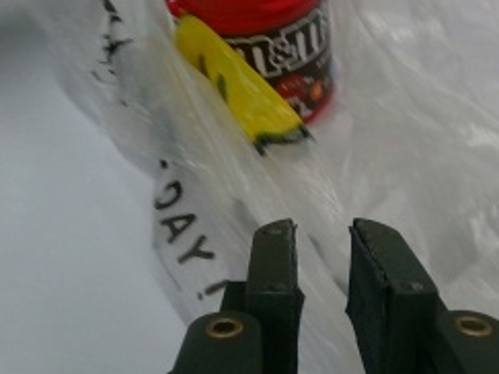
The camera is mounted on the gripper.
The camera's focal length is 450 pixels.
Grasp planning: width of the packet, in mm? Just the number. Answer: 16
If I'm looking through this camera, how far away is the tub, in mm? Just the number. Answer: 182
